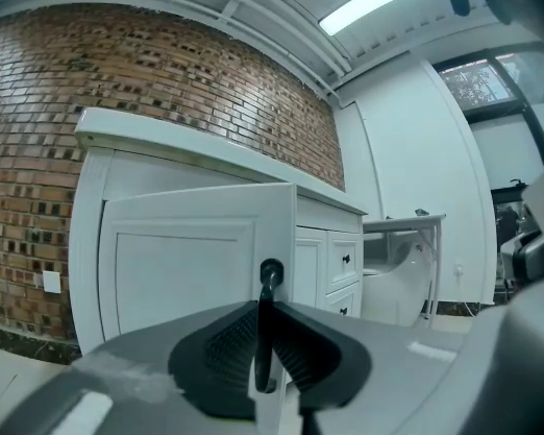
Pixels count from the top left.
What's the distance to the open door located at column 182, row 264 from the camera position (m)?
0.14
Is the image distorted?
Yes, by a wide-angle lens
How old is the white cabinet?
I can't tell the cabinet's age from the photo.
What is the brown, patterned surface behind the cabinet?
A brick wall
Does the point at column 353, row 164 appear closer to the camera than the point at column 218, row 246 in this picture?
No.
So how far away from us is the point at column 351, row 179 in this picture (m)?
1.63
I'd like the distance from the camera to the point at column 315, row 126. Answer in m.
1.44
